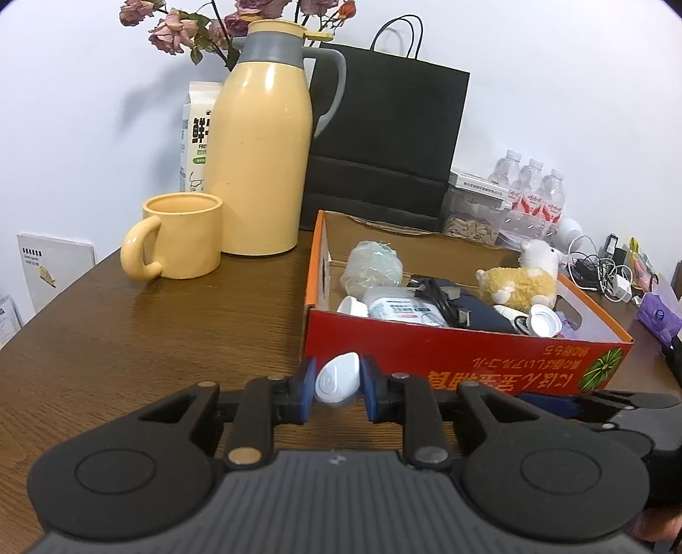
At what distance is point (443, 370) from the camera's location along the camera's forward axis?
205 millimetres

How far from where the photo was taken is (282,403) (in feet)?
0.300

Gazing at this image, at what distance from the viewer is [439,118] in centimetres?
44.8

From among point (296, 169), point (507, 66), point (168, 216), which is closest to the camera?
point (168, 216)

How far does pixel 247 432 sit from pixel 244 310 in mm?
238

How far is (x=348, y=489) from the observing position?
5.0cm

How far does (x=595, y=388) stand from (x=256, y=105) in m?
0.480

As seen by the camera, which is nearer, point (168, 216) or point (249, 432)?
point (249, 432)

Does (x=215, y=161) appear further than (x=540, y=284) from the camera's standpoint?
Yes

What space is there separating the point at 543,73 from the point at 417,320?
2.194ft

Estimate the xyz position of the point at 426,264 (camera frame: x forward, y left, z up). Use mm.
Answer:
(417, -118, 26)

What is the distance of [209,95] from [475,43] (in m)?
0.522

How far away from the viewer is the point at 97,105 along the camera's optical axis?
0.507 metres

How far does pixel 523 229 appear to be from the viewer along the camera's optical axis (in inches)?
23.31

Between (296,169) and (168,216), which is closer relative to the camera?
(168,216)

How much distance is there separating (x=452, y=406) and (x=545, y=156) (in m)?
0.717

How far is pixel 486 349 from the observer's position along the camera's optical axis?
0.196 meters

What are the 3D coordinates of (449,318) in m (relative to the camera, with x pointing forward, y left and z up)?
(0.242, -0.088, -0.027)

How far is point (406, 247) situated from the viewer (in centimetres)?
40.6

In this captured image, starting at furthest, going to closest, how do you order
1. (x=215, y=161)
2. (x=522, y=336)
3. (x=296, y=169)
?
(x=296, y=169) > (x=215, y=161) > (x=522, y=336)

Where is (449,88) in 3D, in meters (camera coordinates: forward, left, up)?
(0.422, -0.180, 0.317)

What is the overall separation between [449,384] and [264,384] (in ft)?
0.538

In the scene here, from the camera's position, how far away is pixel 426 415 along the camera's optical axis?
76 mm
